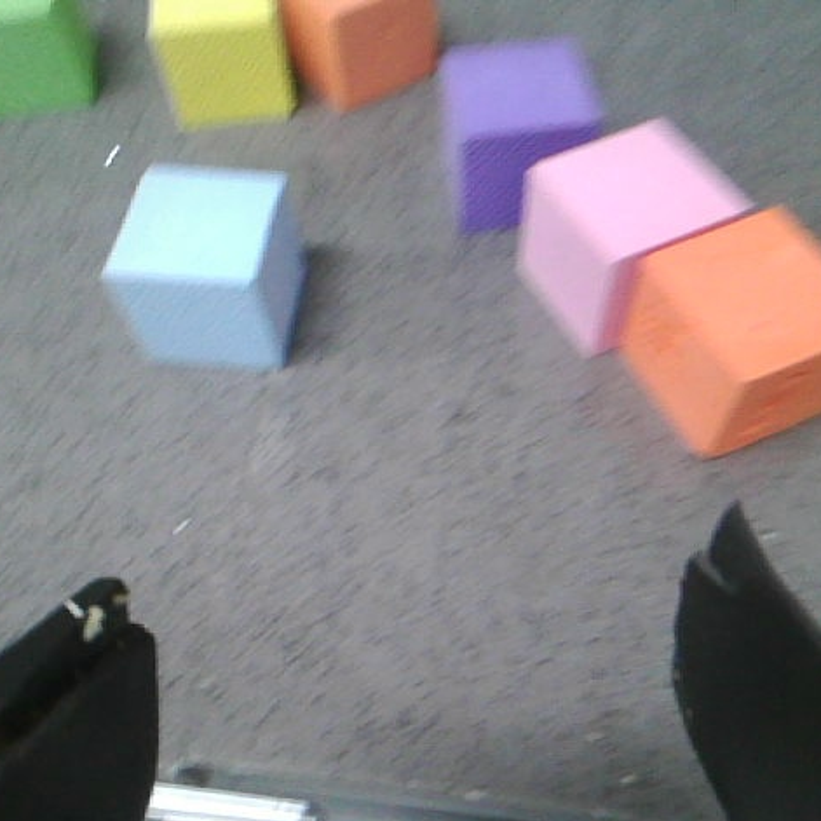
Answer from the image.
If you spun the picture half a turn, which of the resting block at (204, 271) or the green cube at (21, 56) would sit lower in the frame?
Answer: The green cube.
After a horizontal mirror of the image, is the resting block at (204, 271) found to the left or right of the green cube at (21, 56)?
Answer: Left.
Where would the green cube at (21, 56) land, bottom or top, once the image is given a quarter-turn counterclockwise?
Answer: Bottom.
